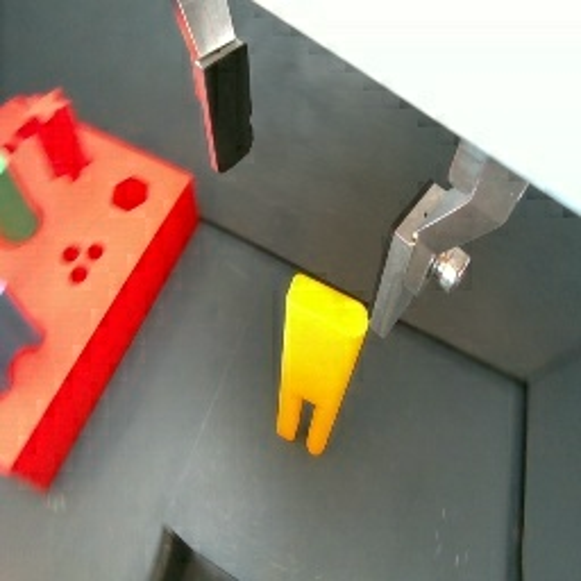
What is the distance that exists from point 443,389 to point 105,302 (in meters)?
0.294

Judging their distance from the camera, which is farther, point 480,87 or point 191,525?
point 191,525

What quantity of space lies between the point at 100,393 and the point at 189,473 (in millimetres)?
94

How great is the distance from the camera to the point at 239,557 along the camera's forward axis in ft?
0.829

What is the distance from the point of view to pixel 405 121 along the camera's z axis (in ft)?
1.022

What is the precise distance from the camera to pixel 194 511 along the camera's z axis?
0.264 meters

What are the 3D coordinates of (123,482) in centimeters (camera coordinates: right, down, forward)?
(-12.3, 11.1, 27.0)

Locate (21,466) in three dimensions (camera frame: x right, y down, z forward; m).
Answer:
(-0.175, 0.088, 0.235)

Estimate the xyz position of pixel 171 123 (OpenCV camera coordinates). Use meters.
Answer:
(-0.120, -0.134, 0.377)

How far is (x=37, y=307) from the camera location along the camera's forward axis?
0.904 ft

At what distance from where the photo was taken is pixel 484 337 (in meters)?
0.319

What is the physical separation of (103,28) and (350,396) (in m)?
0.390

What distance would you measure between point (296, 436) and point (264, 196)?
0.584ft

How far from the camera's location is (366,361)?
32.5 cm

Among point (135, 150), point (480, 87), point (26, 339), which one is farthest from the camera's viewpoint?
point (135, 150)

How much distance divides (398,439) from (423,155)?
186mm

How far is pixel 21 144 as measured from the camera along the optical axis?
1.171 ft

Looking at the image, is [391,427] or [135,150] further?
[135,150]

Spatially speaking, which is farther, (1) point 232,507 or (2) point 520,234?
(2) point 520,234

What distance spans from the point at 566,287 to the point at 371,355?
0.545 ft

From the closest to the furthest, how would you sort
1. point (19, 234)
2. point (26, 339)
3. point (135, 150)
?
point (26, 339) → point (19, 234) → point (135, 150)

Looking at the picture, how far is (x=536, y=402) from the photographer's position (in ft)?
0.983

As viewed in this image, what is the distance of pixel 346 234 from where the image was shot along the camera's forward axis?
34.1 cm
